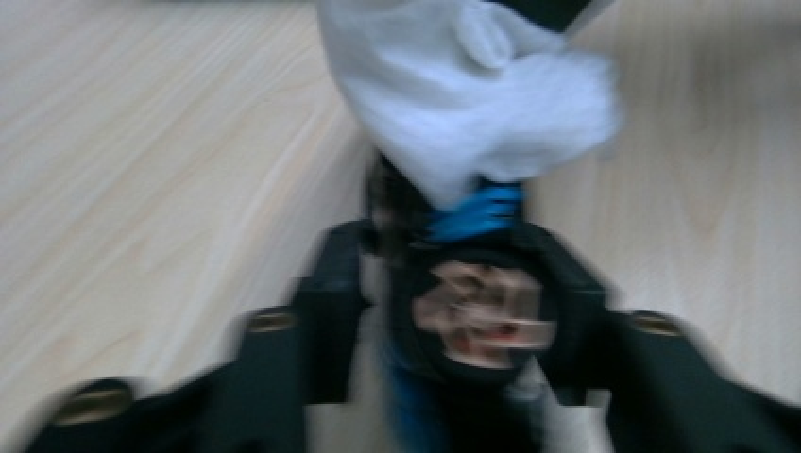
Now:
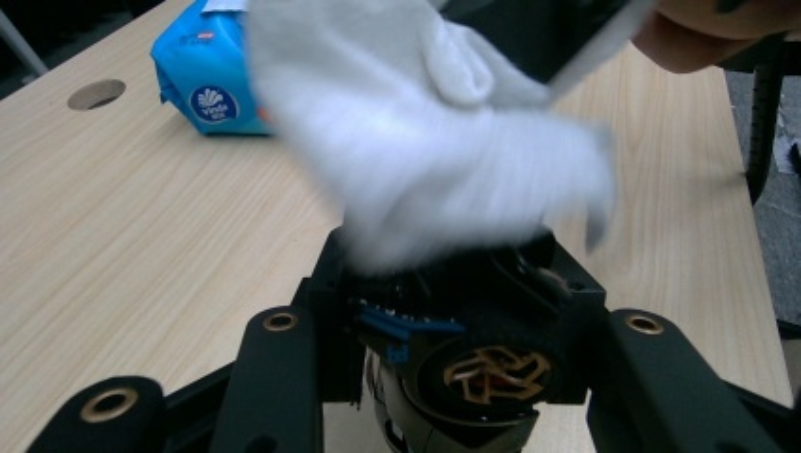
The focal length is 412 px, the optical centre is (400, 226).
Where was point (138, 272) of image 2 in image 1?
[65, 139]
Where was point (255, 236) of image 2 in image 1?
[218, 98]
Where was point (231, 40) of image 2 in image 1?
out of view
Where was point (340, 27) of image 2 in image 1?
moved
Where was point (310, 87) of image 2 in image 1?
moved
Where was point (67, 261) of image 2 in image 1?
out of view
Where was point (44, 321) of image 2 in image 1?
out of view
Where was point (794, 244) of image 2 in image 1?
out of view
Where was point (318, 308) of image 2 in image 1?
on the gripper
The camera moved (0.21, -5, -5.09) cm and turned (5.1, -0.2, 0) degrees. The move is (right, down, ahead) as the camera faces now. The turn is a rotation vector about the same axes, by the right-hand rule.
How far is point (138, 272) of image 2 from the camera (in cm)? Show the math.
In image 1: (65, 139)
Lens distortion: small
With the camera's turn undone = (65, 139) rotated by (-5.1, 0.2, 0) degrees = (72, 177)
Disparity in y = 177 - 272 = -95 px
Pixels from centre = 177 - 226 = -49 px
Depth = (focal length * move down - pixels from centre * move ahead) / disparity = (412 * (-5) - (-49) * (-5.09)) / (-95) = (-2060 - 249.41) / (-95) = -2309.41 / (-95) = 24.3 cm
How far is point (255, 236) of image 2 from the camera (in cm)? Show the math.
In image 1: (218, 98)
Lens distortion: small
With the camera's turn undone = (218, 98) rotated by (-5.1, 0.2, 0) degrees = (224, 137)
Disparity in y = 137 - 236 = -99 px
Pixels from centre = 137 - 226 = -89 px
Depth = (focal length * move down - pixels from centre * move ahead) / disparity = (412 * (-5) - (-89) * (-5.09)) / (-99) = (-2060 - 453.01) / (-99) = -2513.01 / (-99) = 25.4 cm
